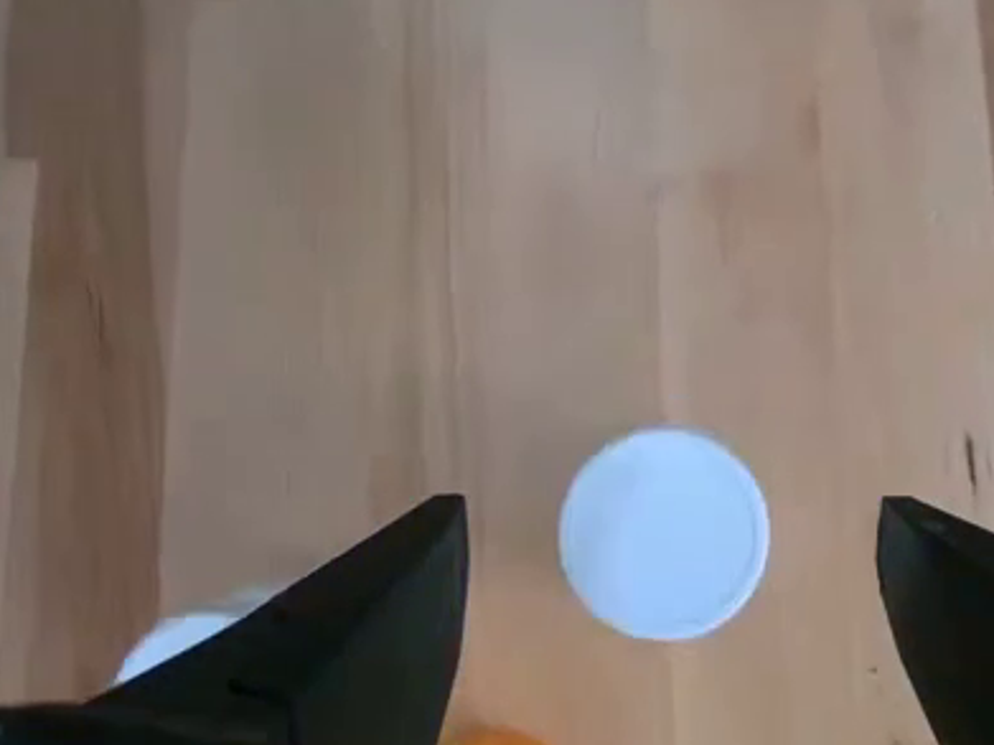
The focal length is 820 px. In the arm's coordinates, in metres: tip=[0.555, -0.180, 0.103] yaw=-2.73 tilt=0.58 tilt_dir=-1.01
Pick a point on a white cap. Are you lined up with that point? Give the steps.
White cap: at (662, 522)
Where the gripper would land: (686, 532)
Offset right in the image ≈ -0.005 m
Offset up in the image ≈ 0.001 m
Image right, in the arm's axes = (cos(yaw), sin(yaw)) = (cos(-2.73), sin(-2.73)) = (-0.916, -0.400)
Image up, in the arm's axes = (-sin(yaw), cos(yaw)) = (0.400, -0.916)
Move = offset right × image right + offset up × image up = -0.005 × (-0.916, -0.400) + 0.001 × (0.400, -0.916) = (0.005, 0.001) m
Goal = tip + move = (0.555, -0.180) + (0.005, 0.001) = (0.560, -0.179) m
Length of the move = √(0.005² + 0.001²) = 0.005 m
Lined up (within 0.02 m)? 0.005 < 0.02, so yes
